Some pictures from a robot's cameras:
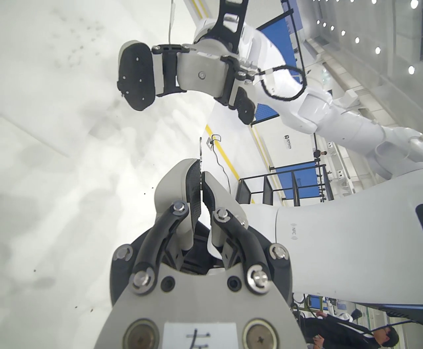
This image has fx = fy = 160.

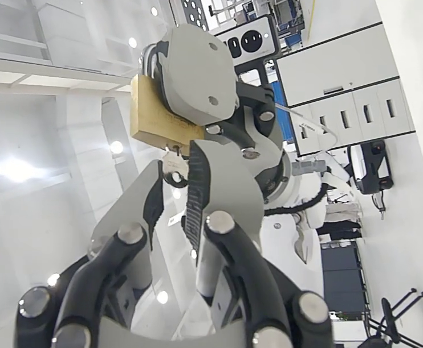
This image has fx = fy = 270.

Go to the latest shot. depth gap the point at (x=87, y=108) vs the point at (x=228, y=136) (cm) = 390
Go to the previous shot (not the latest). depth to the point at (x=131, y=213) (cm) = 25
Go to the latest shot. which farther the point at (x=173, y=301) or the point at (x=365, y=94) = point at (x=173, y=301)
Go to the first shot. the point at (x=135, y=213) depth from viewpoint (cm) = 26
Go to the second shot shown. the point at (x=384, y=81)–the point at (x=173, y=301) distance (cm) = 470
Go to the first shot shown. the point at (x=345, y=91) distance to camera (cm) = 432
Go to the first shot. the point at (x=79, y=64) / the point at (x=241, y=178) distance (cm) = 257
